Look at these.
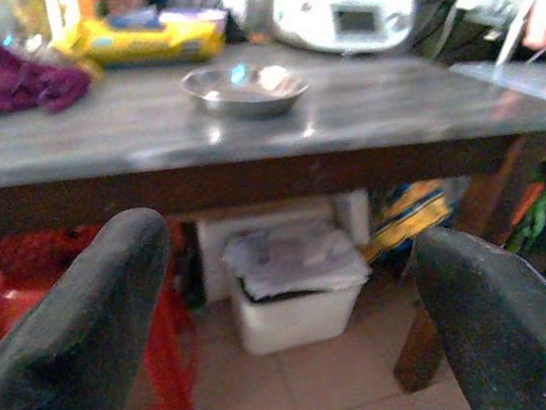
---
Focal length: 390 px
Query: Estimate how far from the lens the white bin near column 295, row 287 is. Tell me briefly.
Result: Close to 0.836 m.
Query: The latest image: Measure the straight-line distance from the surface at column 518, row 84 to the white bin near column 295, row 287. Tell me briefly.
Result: I get 0.550 m.
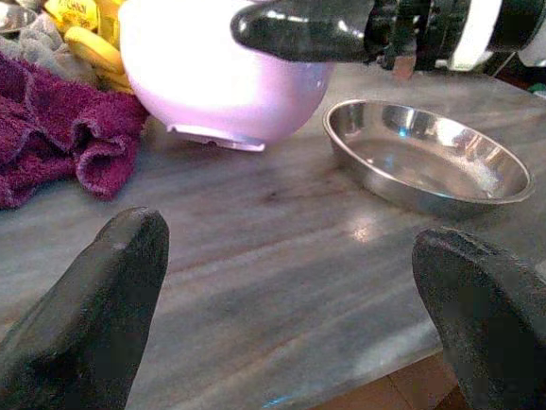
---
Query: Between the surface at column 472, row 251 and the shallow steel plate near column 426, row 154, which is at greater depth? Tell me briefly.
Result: Looks like the shallow steel plate near column 426, row 154.
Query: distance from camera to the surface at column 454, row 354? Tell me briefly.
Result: 0.083 m, roughly.
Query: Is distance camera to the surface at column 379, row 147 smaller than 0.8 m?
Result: Yes
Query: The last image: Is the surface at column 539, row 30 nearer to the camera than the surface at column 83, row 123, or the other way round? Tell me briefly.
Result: That's the surface at column 539, row 30.
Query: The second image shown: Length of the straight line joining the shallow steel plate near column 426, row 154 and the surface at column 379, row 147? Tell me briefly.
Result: About 0.043 m apart.
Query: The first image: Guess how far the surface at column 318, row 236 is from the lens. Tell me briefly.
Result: 0.954 m or so.
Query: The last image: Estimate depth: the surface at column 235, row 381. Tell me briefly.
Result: Somewhere near 0.146 m.
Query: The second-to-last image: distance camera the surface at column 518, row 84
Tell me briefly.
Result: About 0.614 m from the camera.
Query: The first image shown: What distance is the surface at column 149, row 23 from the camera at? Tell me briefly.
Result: Looks like 0.666 m.
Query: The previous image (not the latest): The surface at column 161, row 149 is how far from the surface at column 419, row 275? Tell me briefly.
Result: 0.336 m or so.
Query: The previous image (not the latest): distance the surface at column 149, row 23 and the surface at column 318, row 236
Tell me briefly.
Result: They're about 0.588 m apart.
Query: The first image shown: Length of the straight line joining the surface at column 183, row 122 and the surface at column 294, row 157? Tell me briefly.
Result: Just about 0.137 m.
